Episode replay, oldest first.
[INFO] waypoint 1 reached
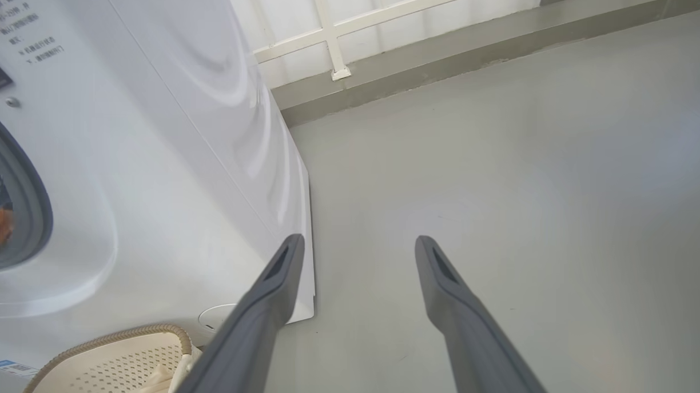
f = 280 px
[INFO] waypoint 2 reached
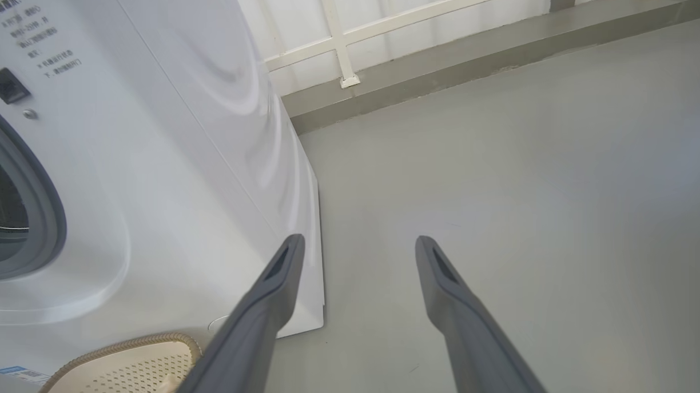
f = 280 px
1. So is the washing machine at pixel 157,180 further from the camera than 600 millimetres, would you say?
nope
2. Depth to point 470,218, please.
542 millimetres
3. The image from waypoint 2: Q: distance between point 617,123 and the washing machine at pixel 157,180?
850 millimetres
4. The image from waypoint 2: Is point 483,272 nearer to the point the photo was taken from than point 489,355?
nope
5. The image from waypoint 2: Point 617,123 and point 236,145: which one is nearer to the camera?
point 236,145
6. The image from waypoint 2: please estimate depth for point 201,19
316 millimetres
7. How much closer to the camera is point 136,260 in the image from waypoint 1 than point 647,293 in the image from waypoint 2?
51 millimetres
